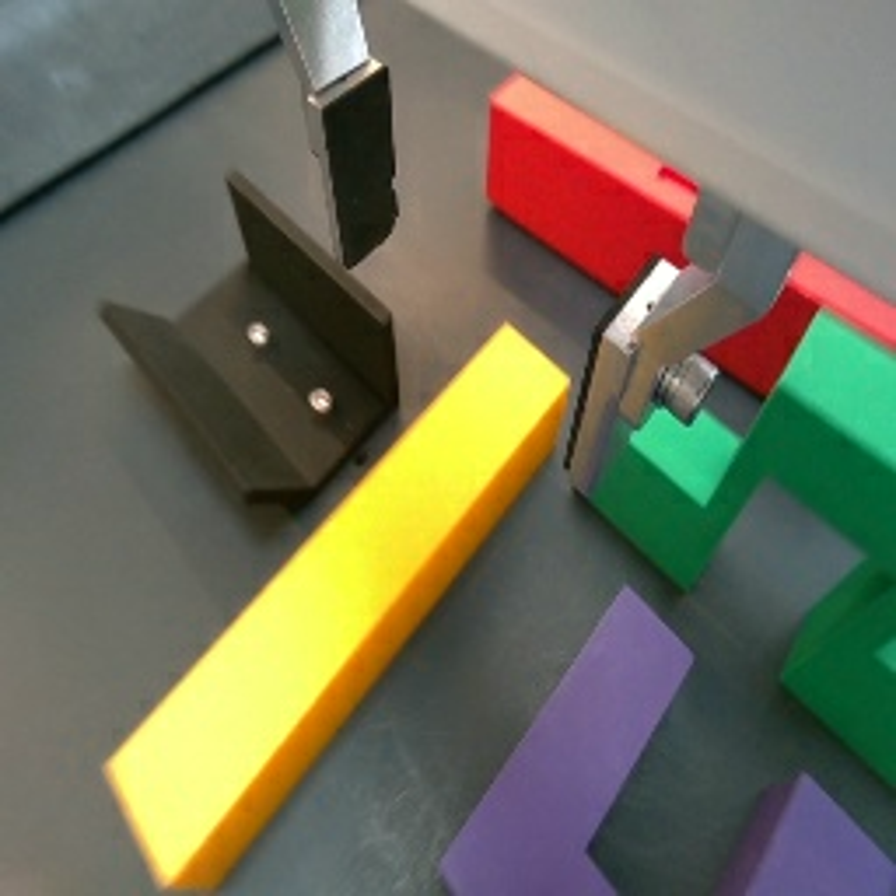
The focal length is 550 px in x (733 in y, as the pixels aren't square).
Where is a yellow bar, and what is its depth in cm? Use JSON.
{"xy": [201, 778], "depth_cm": 17.2}
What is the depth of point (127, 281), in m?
0.32
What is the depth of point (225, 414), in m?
0.25
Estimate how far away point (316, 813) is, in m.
0.20
